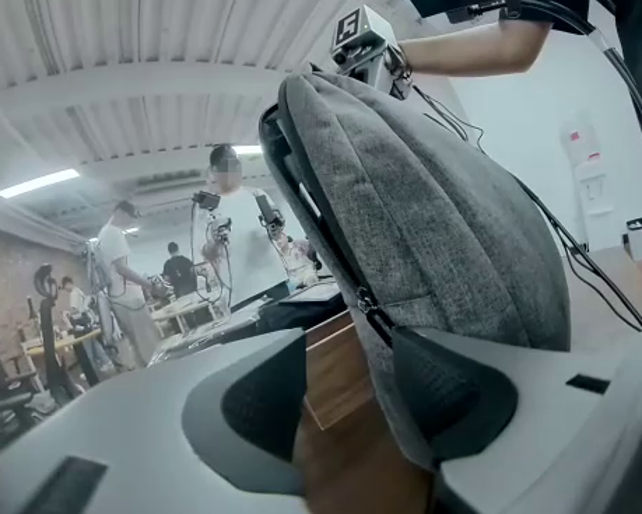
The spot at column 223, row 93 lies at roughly 1.56 m from the camera.
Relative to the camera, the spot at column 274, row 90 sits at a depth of 1.80 m.
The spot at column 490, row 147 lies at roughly 1.43 m from the camera.
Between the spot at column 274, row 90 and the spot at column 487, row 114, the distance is 2.14 m.
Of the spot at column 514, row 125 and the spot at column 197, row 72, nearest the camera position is the spot at column 514, row 125.
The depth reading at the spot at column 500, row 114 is 1.24 m.
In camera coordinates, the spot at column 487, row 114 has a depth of 1.32 m.
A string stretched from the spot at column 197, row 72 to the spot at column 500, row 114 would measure 2.85 m.
